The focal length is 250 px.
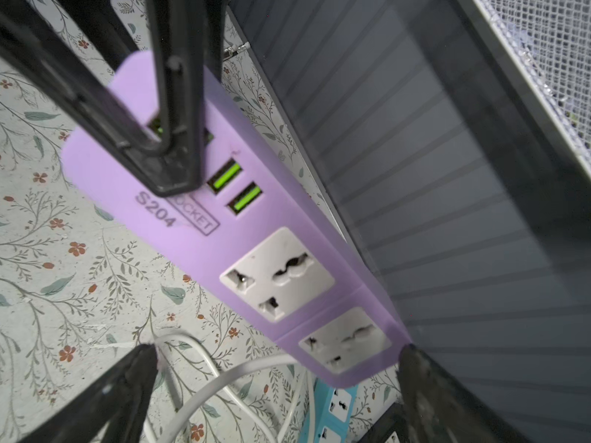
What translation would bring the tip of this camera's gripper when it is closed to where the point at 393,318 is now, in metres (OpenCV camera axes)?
(0.048, -0.009, 0.018)

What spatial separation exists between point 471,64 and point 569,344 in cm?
39.9

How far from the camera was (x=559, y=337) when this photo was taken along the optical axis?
1.283 ft

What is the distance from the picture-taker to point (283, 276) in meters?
0.099

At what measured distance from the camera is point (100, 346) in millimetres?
259

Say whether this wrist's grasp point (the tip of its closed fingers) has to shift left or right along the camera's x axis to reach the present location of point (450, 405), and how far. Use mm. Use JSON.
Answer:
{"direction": "right", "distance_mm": 51}

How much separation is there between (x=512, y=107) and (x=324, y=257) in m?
0.413

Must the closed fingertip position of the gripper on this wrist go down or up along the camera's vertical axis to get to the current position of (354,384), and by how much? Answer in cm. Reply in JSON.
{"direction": "down", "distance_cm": 2.9}

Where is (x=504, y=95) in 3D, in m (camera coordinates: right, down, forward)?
(0.283, -0.160, 0.354)

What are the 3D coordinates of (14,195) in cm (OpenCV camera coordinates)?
(-31.6, -2.7, 25.8)

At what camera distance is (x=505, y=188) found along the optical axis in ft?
1.254

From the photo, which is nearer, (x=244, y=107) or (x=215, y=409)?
(x=215, y=409)

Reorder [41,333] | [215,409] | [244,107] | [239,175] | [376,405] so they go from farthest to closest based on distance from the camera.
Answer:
1. [244,107]
2. [376,405]
3. [215,409]
4. [41,333]
5. [239,175]

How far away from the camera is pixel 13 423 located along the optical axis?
0.209 metres

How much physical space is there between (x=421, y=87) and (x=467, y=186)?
0.166 meters

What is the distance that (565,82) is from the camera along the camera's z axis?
244 mm

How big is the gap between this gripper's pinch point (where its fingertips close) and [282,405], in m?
0.321

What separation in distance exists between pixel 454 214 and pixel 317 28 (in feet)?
1.396

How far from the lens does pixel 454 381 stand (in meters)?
0.080

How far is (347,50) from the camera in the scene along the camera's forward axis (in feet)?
1.572

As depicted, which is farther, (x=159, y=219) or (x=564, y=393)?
(x=564, y=393)

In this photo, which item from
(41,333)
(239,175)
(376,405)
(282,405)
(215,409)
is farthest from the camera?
(376,405)

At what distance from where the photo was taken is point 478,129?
383 millimetres

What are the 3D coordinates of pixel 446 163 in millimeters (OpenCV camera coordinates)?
(245, -90, 423)

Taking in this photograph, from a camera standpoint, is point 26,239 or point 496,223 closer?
point 26,239

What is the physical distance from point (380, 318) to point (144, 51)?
12.0 centimetres

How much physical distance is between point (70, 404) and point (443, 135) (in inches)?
19.39
